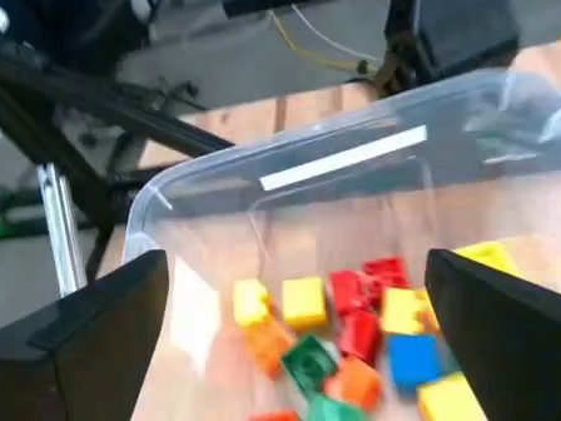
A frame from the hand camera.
[request] Judging from the image, how far is the orange brick @ x=353, y=387 from the small yellow cube @ x=303, y=313? Tell me briefly.
[reply] Estimated: 6.1cm.
[request] How much jaw opening does the small yellow cube @ x=303, y=313 require? Tell me briefly.
[reply] Looks like 3.1cm.
[request] Tell me how wide the green brick @ x=309, y=365 is. Tell me briefly.
[reply] 2.9cm, roughly.
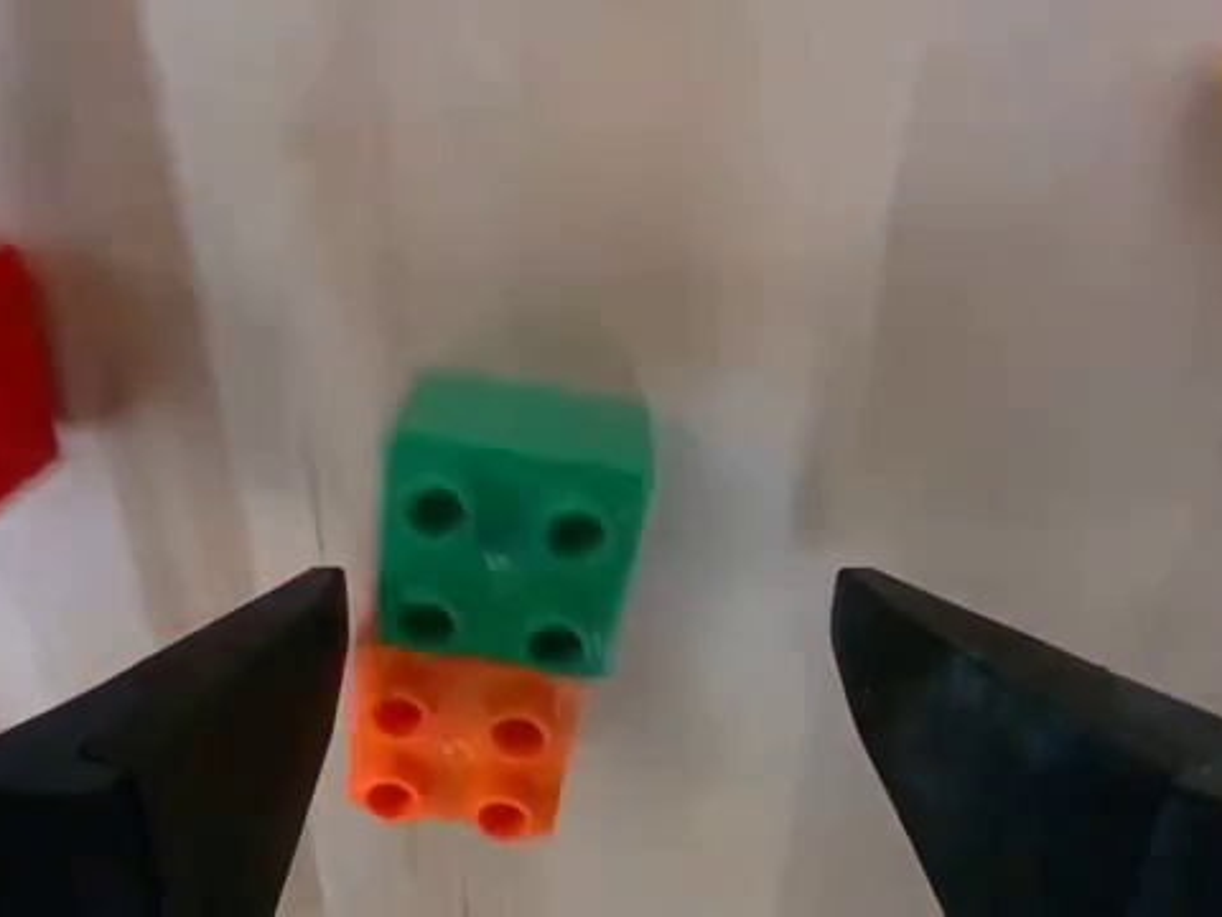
[request] Judging from the image, how far is the orange block @ x=464, y=722 from the green block @ x=515, y=462? Tell me briefly.
[reply] Estimated: 3.9cm.
[request] How much jaw opening does the green block @ x=515, y=462 require? Tell me briefly.
[reply] Looks like 3.0cm.
[request] Tell me how wide the orange block @ x=464, y=722 is. Tell me briefly.
[reply] 3.0cm, roughly.
